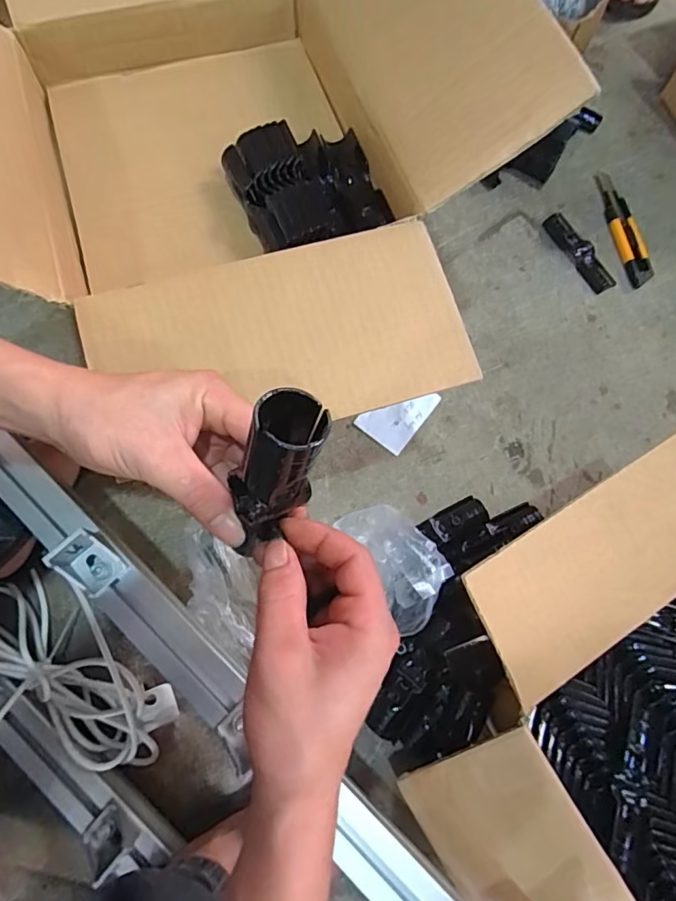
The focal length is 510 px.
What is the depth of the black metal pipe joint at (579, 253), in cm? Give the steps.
Edge pixels: (550, 215), (609, 289)
True span across the view ≈ 13.0 cm
Span in the image = √((609 − 550)² + (289 − 215)²) = 95 px
Distance from the camera = focal length × true span ÷ span in the image = 510 × 13.0 ÷ 95 = 69.8 cm
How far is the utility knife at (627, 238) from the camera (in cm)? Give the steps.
Edge pixels: (602, 174), (644, 284)
True span across the view ≈ 16.4 cm
Span in the image = √((644 − 602)² + (284 − 174)²) = 118 px
Distance from the camera = focal length × true span ÷ span in the image = 510 × 16.4 ÷ 118 = 70.9 cm
